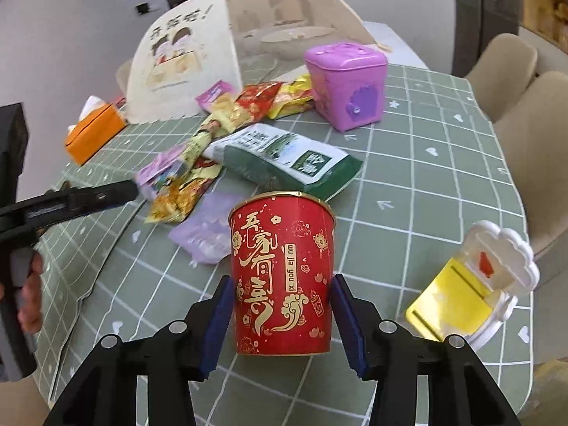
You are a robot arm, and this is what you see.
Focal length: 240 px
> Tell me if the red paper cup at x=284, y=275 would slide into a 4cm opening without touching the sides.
no
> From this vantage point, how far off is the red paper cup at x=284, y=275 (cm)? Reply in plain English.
That's 11.0cm.
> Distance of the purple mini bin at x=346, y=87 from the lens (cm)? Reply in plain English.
The camera is 21.8cm from the purple mini bin at x=346, y=87.
